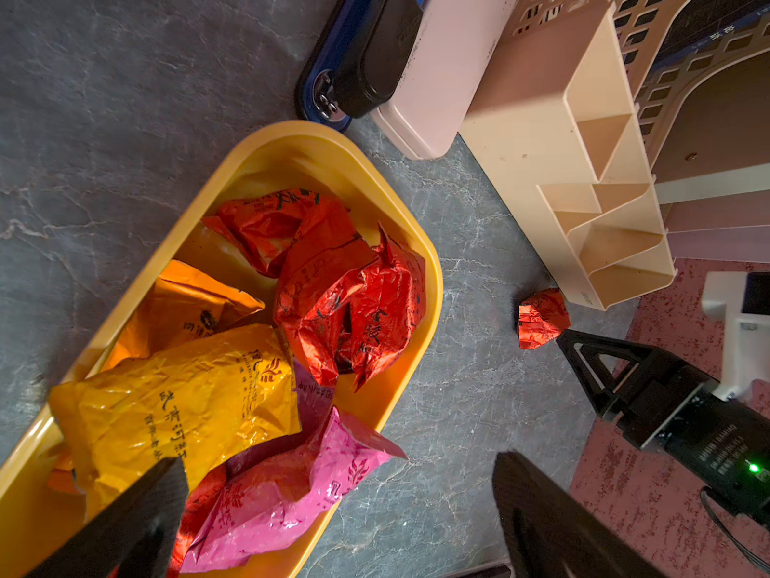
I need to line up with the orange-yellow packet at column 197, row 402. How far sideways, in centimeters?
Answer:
Left 6.0 centimeters
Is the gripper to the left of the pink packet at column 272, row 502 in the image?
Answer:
Nope
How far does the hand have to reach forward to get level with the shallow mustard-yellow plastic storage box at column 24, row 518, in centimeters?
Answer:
2.9 centimeters
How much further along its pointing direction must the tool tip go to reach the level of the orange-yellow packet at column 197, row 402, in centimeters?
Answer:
3.9 centimeters
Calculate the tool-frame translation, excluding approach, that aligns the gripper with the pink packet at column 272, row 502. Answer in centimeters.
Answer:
Left 3.4 centimeters, then down 7.3 centimeters
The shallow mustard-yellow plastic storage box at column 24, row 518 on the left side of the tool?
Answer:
Yep
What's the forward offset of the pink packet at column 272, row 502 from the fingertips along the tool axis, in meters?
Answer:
0.035 meters
